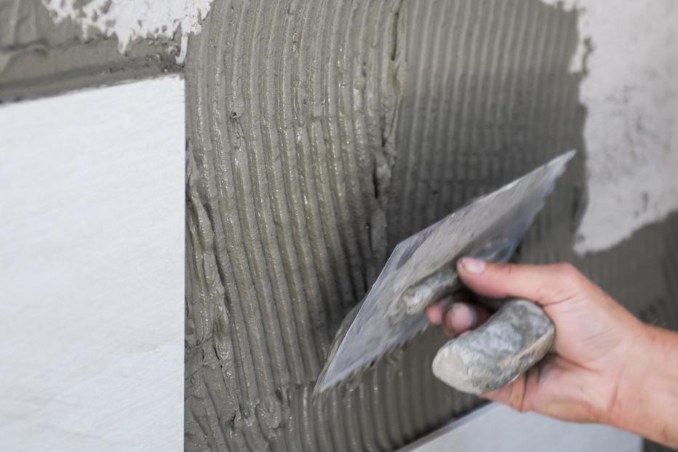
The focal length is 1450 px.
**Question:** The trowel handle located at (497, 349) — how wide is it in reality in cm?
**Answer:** I'd estimate 4.4 cm.

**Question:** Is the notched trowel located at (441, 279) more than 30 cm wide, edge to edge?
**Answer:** No.

